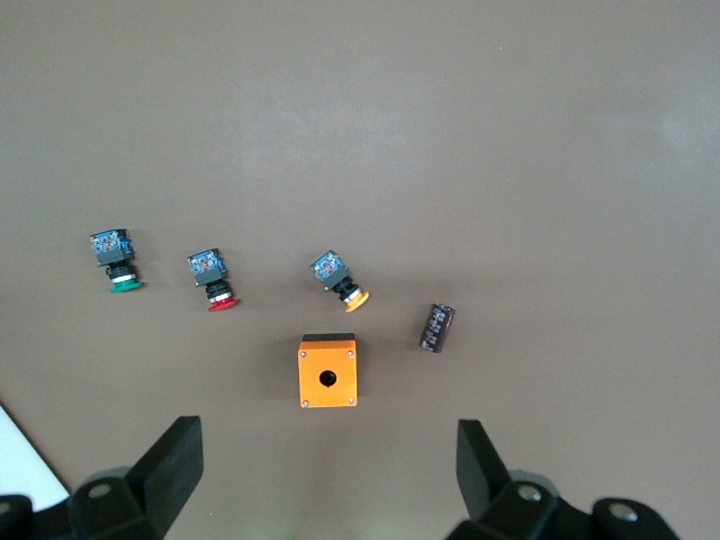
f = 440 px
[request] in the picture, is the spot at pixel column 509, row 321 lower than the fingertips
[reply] no
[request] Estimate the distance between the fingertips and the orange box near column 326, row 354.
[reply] ~15.1 inches
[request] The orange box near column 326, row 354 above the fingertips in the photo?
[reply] yes
